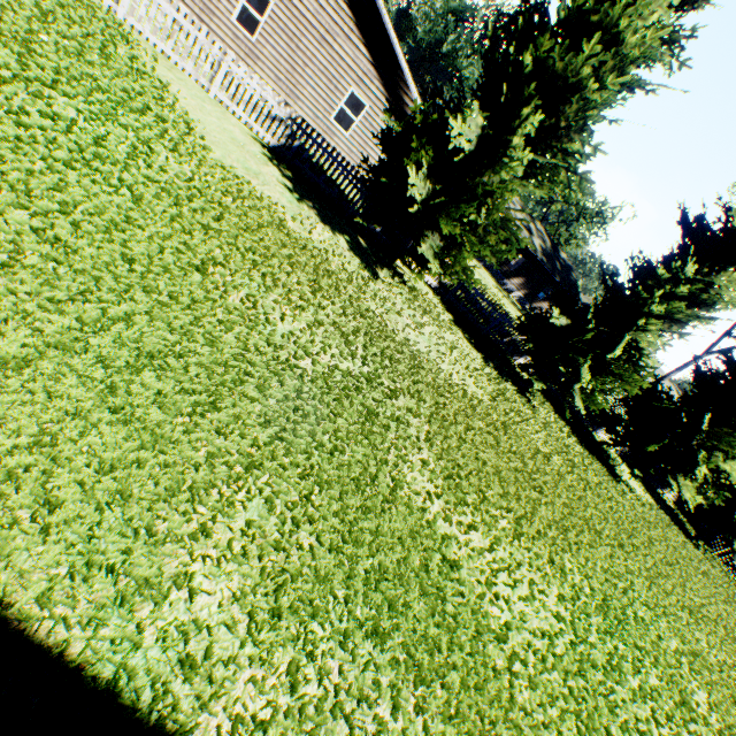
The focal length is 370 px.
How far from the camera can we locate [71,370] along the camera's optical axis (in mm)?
3000

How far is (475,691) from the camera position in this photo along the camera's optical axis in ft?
12.7

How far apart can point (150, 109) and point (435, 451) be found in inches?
331

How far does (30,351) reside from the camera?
2.93 metres

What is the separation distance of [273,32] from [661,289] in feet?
57.3

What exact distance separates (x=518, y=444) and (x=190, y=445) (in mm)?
8629

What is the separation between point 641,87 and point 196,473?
12.4 meters

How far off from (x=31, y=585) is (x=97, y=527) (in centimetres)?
45

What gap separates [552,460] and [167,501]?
36.7ft

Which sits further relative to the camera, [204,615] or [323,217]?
[323,217]

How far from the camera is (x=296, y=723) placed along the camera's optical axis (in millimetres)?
2607

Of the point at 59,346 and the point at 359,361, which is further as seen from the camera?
the point at 359,361

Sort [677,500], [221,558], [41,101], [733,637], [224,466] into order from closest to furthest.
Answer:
[221,558], [224,466], [41,101], [733,637], [677,500]

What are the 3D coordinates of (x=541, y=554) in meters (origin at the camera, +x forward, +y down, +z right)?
(6.73, 3.42, 3.17)

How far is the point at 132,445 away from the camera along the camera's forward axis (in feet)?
9.77

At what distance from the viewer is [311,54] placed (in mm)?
15422

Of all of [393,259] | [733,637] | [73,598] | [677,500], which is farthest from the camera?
[677,500]

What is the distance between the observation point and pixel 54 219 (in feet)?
12.8

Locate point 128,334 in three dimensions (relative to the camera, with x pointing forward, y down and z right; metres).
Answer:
(3.61, -0.33, -2.35)

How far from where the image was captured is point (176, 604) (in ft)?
8.39

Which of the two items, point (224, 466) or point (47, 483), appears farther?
point (224, 466)

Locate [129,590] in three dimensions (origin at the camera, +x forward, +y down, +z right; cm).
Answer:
(241, 146, -156)

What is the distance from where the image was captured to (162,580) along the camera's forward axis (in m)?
2.57
